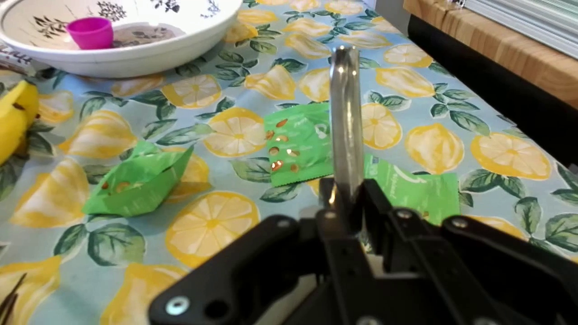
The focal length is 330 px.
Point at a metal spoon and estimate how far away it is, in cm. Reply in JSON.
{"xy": [346, 113], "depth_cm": 16.2}
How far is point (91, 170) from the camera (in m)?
0.32
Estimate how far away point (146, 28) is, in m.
0.55
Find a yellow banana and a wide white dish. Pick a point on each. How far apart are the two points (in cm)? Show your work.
Yellow banana: pixel (14, 122), depth: about 30.6 cm
Wide white dish: pixel (135, 63), depth: about 39.3 cm
Difference across the image: about 10.7 cm
Depth difference = 39.3 - 30.6 = 8.7 cm
Straight-line distance = sqrt(difference across the image^2 + depth difference^2) = sqrt(10.7^2 + 8.7^2) = 13.8 cm
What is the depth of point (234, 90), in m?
0.44
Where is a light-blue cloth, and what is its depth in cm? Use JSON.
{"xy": [216, 220], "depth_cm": 29.0}
